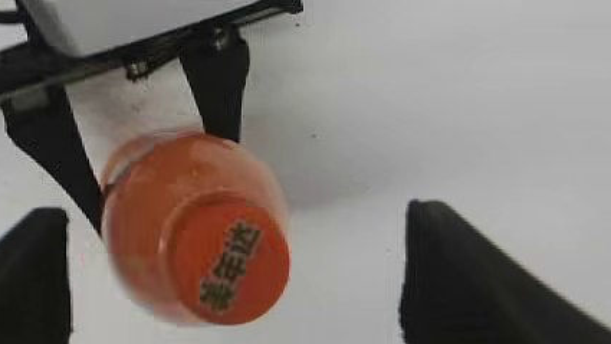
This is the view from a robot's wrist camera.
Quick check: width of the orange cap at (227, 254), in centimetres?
3.0 centimetres

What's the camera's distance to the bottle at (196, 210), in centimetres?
17.8 centimetres

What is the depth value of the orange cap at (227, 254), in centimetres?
16.9 centimetres

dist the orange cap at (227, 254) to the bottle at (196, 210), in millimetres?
15 millimetres

